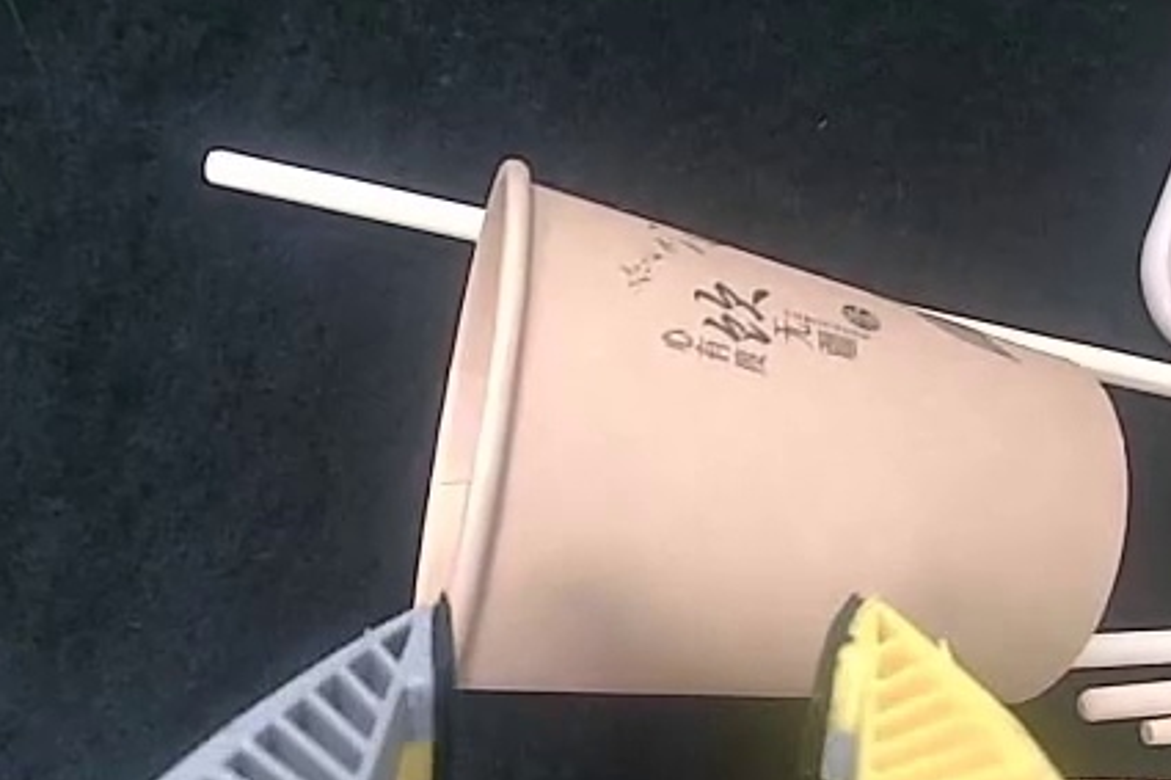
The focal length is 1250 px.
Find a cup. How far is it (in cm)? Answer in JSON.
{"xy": [783, 480], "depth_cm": 15.2}
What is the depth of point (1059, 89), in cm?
23.3
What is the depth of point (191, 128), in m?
0.227
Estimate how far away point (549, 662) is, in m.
0.156
